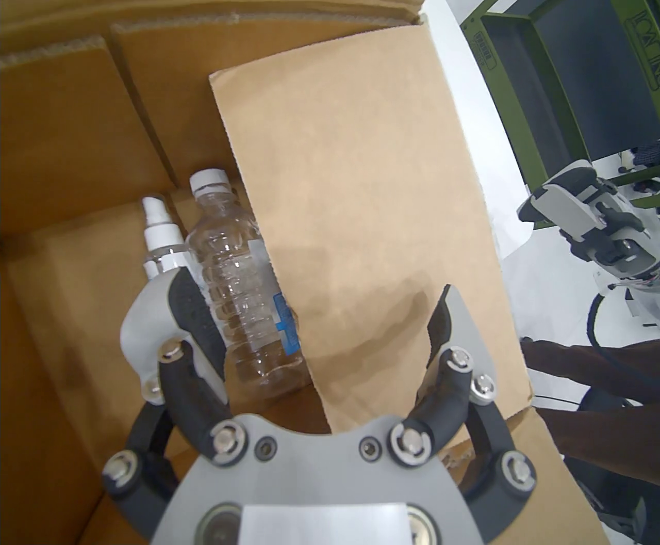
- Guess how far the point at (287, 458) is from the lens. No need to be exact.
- 6 cm.
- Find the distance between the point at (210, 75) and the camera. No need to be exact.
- 12 cm.
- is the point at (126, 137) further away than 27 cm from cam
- No.
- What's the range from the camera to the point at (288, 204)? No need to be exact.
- 12 cm.
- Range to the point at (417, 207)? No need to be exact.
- 13 cm.
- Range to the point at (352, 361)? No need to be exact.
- 13 cm.
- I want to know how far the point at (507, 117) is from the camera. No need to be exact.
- 69 cm.
